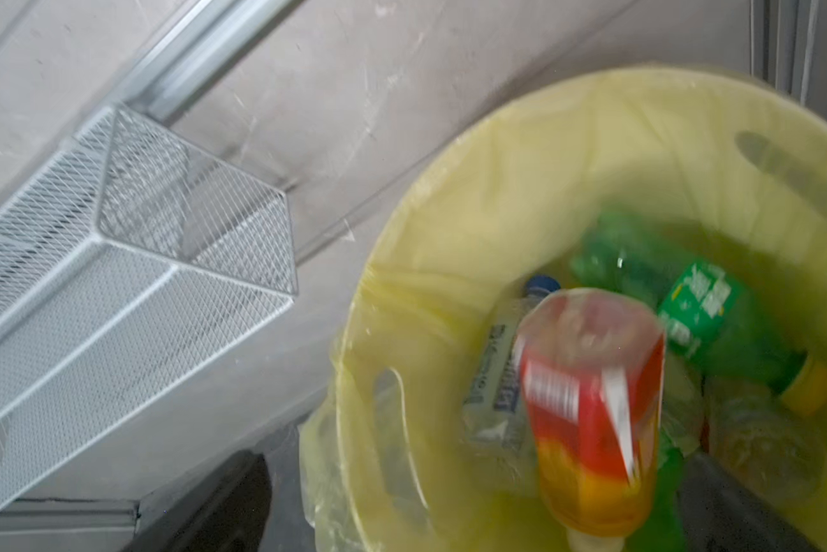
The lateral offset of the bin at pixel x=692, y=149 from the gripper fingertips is 13.2 cm right.
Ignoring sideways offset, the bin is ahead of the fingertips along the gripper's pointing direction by 18.1 cm.
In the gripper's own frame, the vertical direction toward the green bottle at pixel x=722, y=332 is down.
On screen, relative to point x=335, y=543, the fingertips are higher.
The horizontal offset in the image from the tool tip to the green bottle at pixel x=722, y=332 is 15.5 cm right.
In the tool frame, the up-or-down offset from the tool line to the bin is 1.3 cm up.
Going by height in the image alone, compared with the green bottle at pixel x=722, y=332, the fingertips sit lower.
